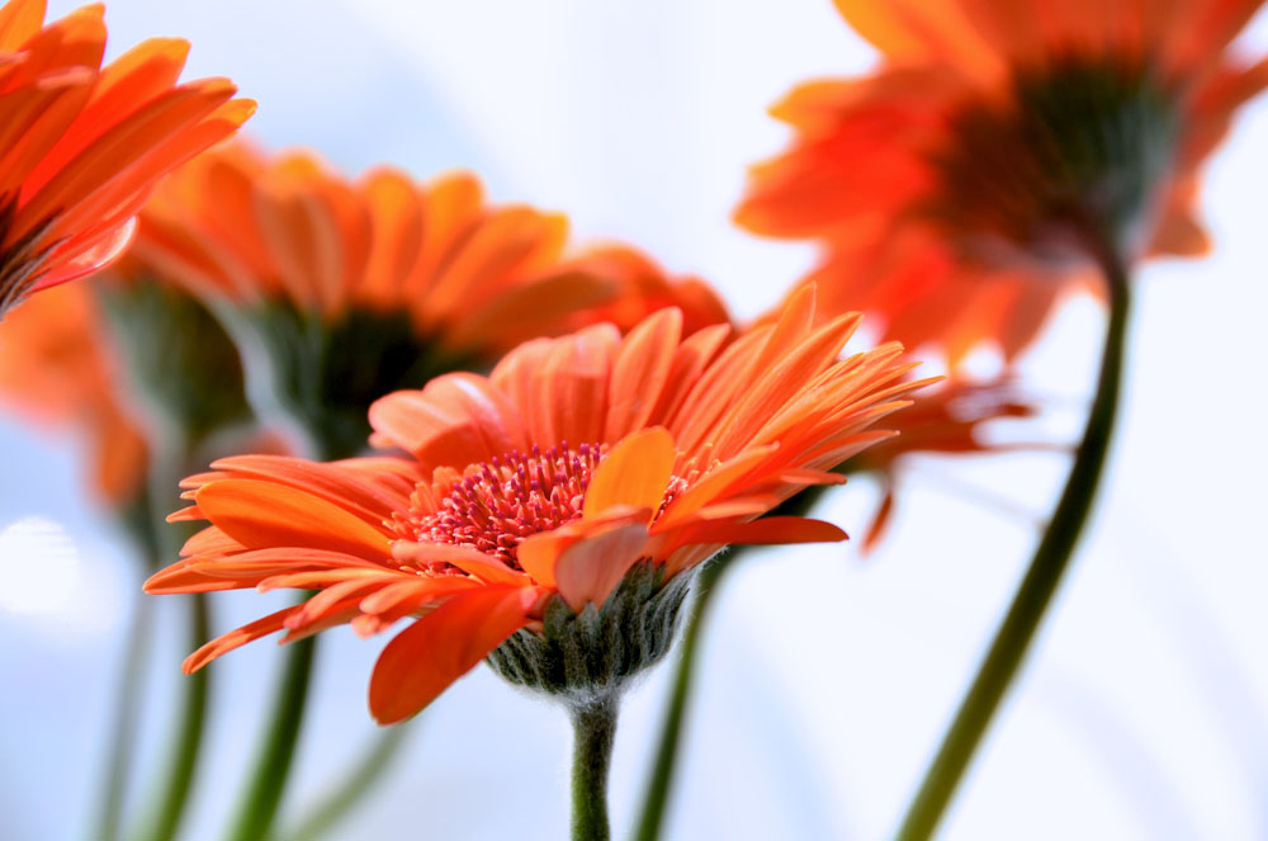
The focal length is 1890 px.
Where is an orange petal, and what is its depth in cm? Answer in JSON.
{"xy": [288, 518], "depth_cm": 21.2}
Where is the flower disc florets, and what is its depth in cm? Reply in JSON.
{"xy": [510, 500], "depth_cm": 24.6}
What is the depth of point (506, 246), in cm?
30.0
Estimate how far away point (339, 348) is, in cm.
31.0
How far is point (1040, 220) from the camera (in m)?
0.319
